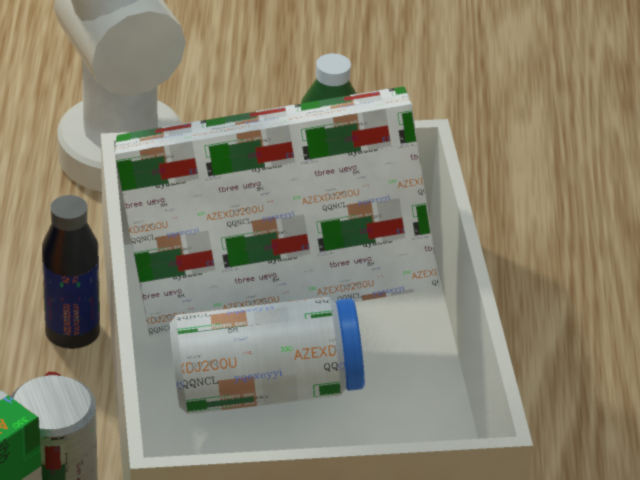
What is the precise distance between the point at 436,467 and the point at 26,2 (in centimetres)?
82.8

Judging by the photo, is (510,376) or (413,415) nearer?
(510,376)

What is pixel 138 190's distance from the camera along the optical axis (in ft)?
6.571

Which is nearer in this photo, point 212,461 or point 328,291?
point 212,461

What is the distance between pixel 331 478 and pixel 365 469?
0.086ft

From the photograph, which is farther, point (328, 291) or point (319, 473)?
point (328, 291)

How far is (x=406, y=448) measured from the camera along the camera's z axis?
1851 mm

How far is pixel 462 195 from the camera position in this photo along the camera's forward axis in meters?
2.082

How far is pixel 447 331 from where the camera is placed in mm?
2126

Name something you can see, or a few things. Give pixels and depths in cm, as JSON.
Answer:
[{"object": "jar", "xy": [266, 354], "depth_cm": 194.4}, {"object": "box", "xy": [278, 207], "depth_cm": 201.4}]

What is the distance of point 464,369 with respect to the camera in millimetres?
2077

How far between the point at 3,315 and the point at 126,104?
227 millimetres

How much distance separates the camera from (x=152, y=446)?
200.6 centimetres

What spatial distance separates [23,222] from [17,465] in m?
0.462

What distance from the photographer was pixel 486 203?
2.265m

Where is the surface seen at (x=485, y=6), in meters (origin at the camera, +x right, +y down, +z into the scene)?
(0.166, -0.235, 2.504)

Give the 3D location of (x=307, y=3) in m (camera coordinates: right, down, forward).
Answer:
(-0.013, -0.237, 2.495)

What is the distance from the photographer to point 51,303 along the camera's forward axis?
81.46 inches
